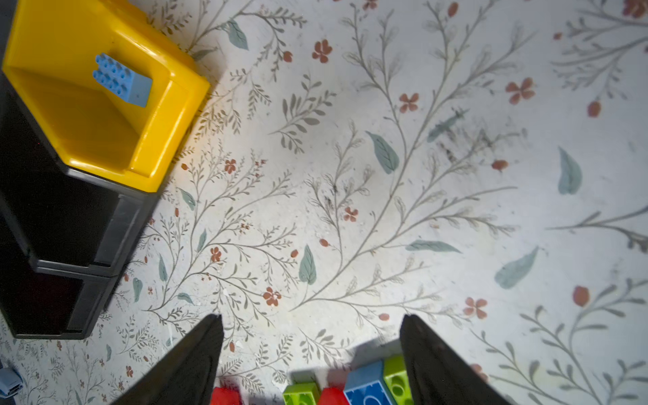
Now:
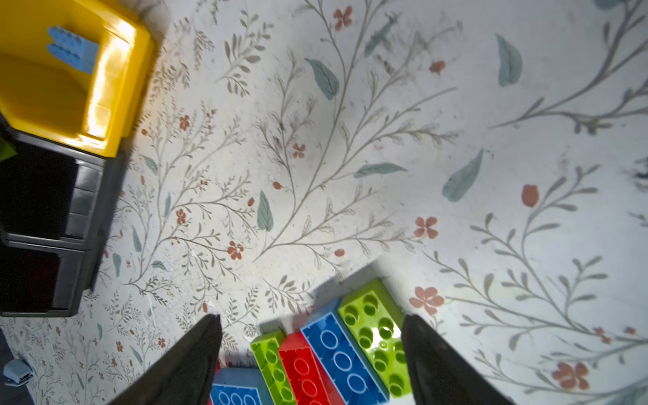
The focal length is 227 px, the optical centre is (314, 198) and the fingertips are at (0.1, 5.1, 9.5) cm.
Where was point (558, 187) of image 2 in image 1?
[609, 293]
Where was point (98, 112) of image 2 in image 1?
[146, 150]
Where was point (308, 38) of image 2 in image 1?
[371, 114]
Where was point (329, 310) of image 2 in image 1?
[374, 376]
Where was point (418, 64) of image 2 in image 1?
[481, 159]
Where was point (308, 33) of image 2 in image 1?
[372, 109]
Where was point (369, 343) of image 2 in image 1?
out of view
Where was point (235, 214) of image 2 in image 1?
[276, 262]
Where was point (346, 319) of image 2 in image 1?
[393, 390]
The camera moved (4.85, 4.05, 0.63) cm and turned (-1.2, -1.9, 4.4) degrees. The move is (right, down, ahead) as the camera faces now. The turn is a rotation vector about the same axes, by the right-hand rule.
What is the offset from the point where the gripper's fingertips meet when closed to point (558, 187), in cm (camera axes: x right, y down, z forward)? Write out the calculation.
Same point in image 1: (609, 293)
Lens distortion: small, but non-square pixels can throw off triangulation
Estimated depth ≈ 12.0 cm
Right of the camera = (x − centre x) × depth / focal length = (558 − 314) × 12.0 / 227 = 12.9 cm
Down from the camera = (y − centre y) × depth / focal length = (187 − 198) × 12.0 / 227 = -0.6 cm
From the fingertips = (right, down, depth) − fingertips = (12.9, -0.6, 12.0) − (0.1, 5.1, 9.5) = (12.8, -5.7, 2.5) cm
Between the fingers? no
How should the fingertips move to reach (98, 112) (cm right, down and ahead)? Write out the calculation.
Same point in image 1: (146, 150)
Lens distortion: small
Corrected for the turn = (146, 150) rotated by (1.2, 1.9, -4.4) degrees = (153, 159)
Parallax in x = 153 − 98 = 55 px
Pixels from centre = 153 − 314 = -161 px
Depth = (focal length × move right − pixels from centre × move ahead) / parallax = (227 × 4.85 − (-161) × 0.63) / 55 = (1100.95 − (-101.43)) / 55 = 1202.38 / 55 = 21.9 cm
Right of the camera ≈ -20.9 cm
Down from the camera ≈ -7.7 cm
From the fingertips = (right, down, depth) − fingertips = (-20.9, -7.7, 21.9) − (0.1, 5.1, 9.5) = (-21.0, -12.8, 12.4) cm
Between the fingers? no
